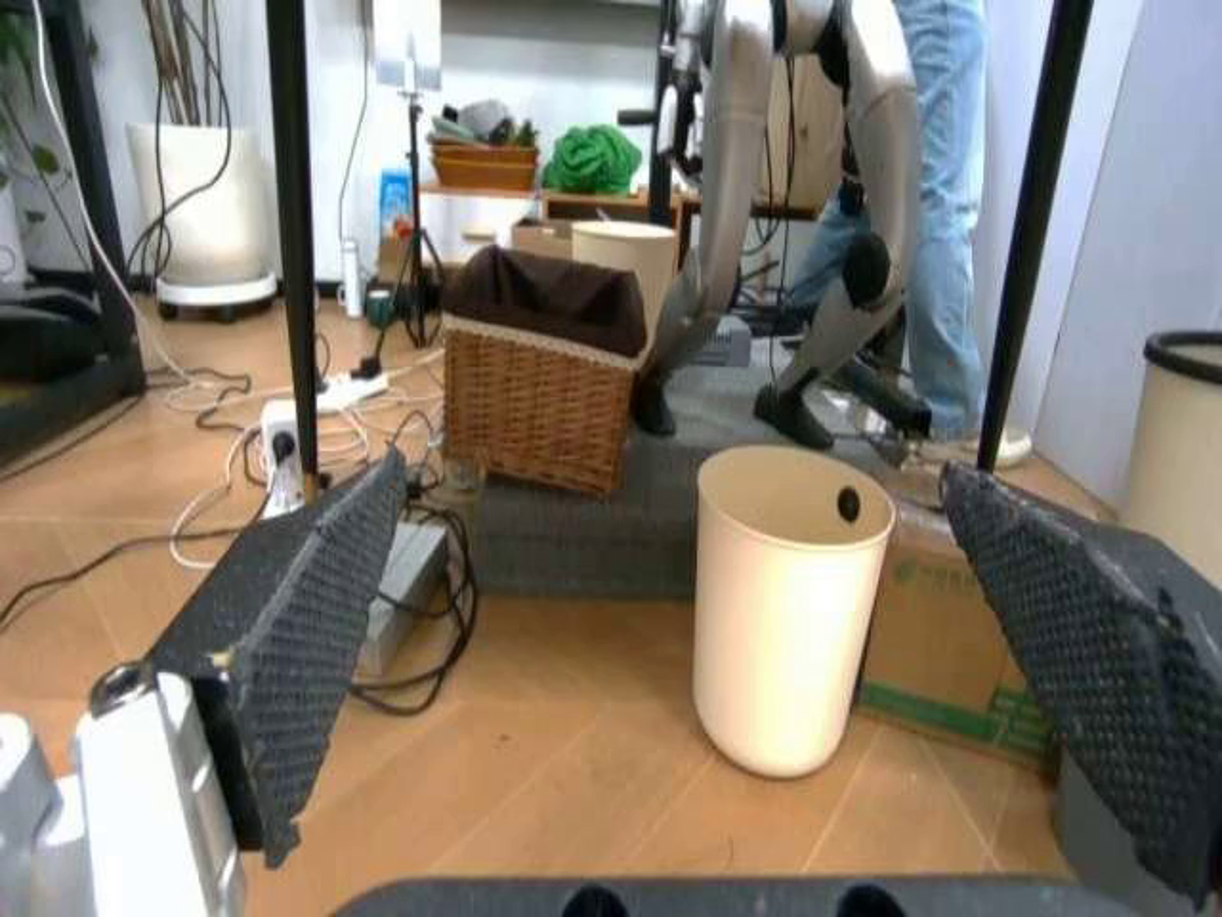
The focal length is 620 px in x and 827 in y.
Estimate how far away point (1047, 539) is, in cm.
8.5
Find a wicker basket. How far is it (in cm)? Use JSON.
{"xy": [537, 402], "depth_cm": 99.5}
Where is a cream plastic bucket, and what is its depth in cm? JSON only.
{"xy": [783, 600], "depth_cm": 65.6}
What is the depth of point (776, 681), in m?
0.69
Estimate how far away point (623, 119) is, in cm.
186.8
